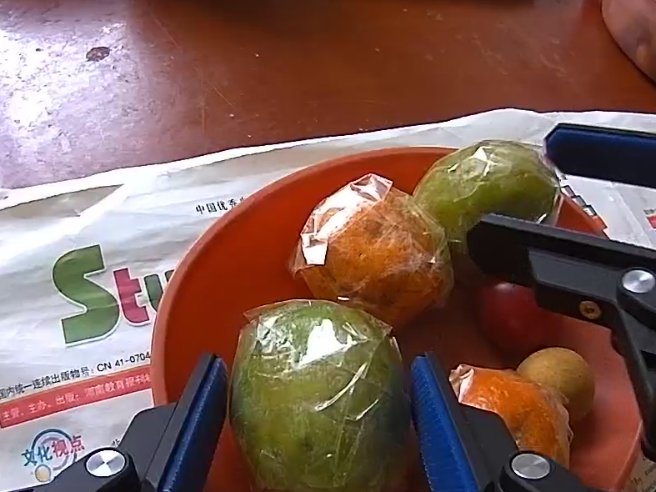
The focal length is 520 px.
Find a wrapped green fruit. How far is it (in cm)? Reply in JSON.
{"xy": [321, 409], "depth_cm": 10.4}
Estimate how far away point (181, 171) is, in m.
0.181
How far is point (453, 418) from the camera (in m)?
0.093
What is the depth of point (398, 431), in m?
0.109
